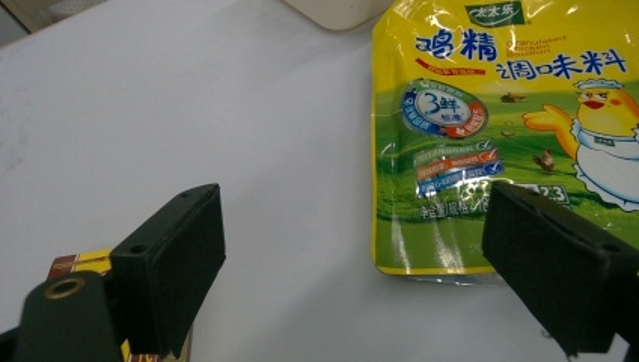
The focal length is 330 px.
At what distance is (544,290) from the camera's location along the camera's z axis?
0.074m

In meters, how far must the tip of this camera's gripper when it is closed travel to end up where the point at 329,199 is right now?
0.059

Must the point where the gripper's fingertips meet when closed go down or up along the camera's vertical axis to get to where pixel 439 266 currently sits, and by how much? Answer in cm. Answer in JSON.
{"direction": "down", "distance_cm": 2.5}

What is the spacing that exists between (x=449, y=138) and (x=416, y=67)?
5.6 centimetres

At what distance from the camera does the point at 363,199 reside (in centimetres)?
16.8

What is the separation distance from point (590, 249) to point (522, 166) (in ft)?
0.260

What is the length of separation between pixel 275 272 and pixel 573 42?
0.200 m

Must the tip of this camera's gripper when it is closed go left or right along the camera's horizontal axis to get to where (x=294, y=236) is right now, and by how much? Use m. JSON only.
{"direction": "left", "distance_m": 0.023}

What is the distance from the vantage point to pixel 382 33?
20.3 centimetres

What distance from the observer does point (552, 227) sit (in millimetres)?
71

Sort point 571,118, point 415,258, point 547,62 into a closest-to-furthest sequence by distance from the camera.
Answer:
1. point 415,258
2. point 571,118
3. point 547,62

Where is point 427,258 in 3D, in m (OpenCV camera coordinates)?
(0.041, 0.030, 0.123)

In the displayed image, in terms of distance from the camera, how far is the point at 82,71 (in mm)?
276

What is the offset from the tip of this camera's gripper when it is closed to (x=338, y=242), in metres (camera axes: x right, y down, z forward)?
(-0.001, 0.023, 0.045)

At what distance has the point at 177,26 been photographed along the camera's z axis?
29.5 centimetres

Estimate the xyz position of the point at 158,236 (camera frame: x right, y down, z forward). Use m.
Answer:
(-0.034, 0.012, 0.069)

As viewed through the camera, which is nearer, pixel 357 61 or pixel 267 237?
pixel 267 237

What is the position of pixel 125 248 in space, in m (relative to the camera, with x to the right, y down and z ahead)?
(-0.038, 0.013, 0.064)

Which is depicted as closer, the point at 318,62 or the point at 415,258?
the point at 415,258

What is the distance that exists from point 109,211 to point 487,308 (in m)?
0.201

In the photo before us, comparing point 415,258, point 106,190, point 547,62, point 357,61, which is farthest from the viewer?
point 357,61

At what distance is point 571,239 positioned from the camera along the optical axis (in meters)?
0.066

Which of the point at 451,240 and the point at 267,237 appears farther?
the point at 267,237

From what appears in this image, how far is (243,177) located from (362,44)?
13.5 centimetres

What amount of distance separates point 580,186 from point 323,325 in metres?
0.116

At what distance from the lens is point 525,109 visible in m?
0.156

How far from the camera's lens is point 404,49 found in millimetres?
191
